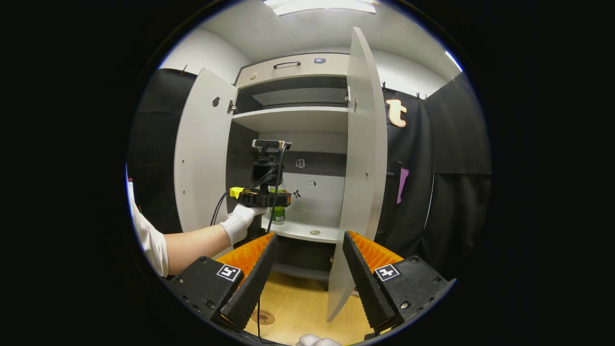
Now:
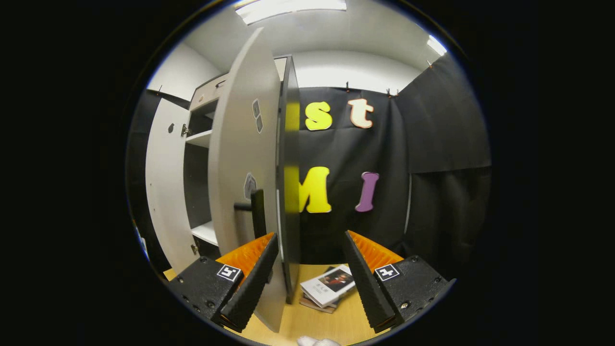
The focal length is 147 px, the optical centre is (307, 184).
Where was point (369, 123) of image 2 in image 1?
[403, 122]
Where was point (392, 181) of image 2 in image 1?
[419, 179]
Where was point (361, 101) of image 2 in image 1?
[396, 102]
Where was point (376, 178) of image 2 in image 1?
[406, 174]
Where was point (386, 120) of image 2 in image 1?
[417, 121]
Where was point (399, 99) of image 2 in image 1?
[427, 103]
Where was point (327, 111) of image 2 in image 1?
hidden
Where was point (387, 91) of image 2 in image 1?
[417, 95]
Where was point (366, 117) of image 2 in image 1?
[401, 117]
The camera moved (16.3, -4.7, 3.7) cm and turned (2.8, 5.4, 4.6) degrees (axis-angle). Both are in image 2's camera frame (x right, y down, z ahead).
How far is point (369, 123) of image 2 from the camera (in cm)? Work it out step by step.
Same point in image 1: (403, 122)
Lens distortion: too large to triangulate
Depth by eye ≈ 83.4 cm
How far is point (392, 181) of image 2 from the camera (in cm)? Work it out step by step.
Same point in image 1: (419, 179)
Lens distortion: too large to triangulate
Depth by eye ≈ 85.0 cm
